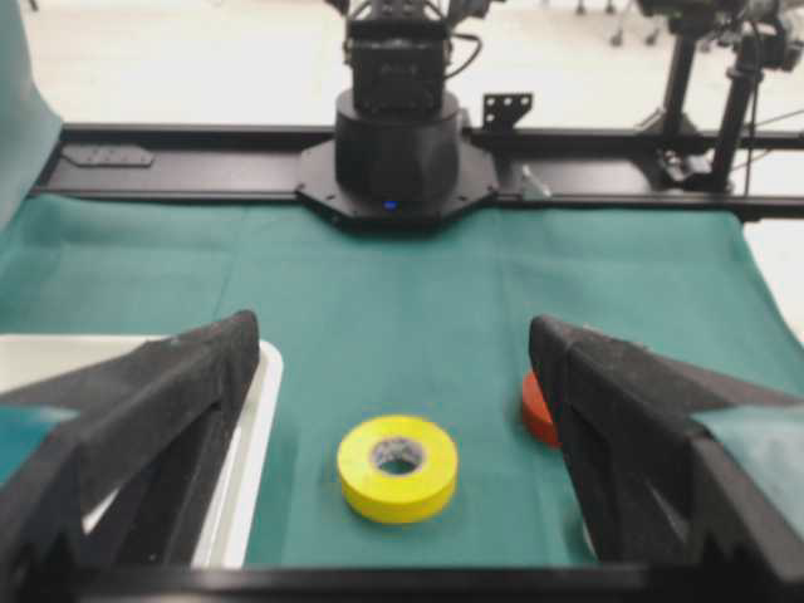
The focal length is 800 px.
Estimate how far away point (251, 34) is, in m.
3.662
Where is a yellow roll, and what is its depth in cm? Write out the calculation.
Pixel: (408, 496)
Opposite edges: (338, 469), (456, 469)
Size in pixels = 456 - 338 = 118 px
Real size ≈ 7.3 cm
Depth = focal length · real size / size in pixels = 800 · 7.3 / 118 = 49.5 cm
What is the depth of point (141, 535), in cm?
12.6
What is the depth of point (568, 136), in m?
0.937
